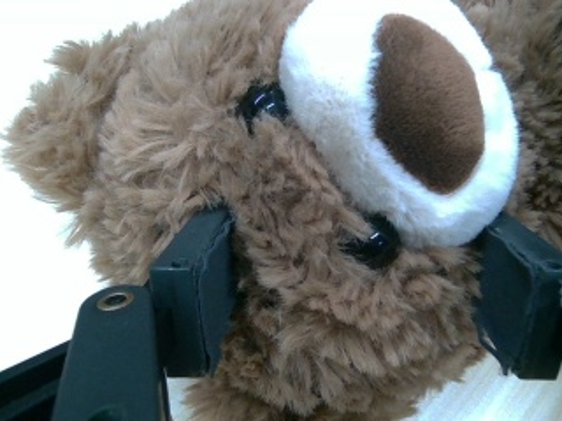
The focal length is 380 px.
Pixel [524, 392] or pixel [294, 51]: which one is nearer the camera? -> pixel [294, 51]
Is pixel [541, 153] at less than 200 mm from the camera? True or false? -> true
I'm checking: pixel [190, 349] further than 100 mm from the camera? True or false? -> false
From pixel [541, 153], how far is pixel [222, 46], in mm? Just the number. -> 102
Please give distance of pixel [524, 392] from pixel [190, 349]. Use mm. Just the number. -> 138
